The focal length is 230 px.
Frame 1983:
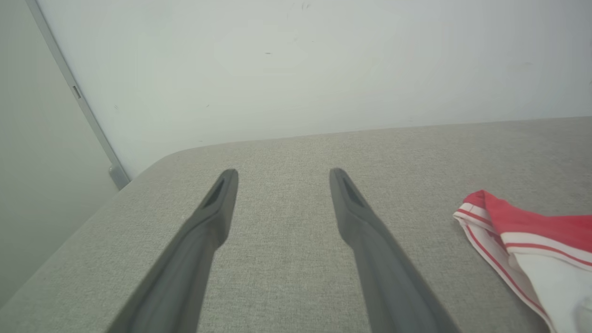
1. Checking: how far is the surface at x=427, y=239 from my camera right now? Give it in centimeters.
I'd estimate 23.2 cm.
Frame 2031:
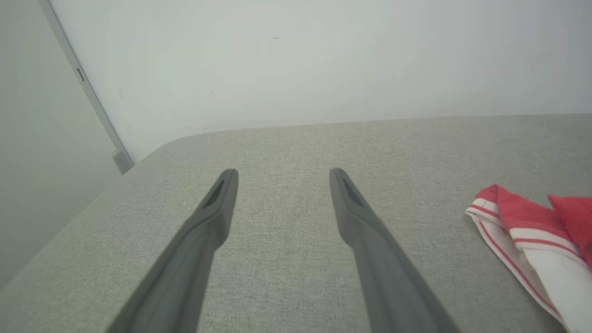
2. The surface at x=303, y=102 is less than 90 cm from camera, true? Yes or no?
yes
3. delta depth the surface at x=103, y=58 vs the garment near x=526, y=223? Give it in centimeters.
Roughly 47.1 cm farther from the camera.
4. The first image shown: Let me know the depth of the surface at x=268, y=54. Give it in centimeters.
60.2 cm or so.
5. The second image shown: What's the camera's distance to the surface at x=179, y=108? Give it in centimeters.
Roughly 72.0 cm.
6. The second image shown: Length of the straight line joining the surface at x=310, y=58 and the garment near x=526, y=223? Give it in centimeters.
About 54.7 cm.
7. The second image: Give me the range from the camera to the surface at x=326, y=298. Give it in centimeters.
19.2 cm.
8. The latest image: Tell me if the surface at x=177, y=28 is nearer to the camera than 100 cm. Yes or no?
yes
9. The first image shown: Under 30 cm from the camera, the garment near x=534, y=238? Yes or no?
yes
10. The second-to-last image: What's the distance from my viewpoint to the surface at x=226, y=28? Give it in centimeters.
Roughly 57.7 cm.
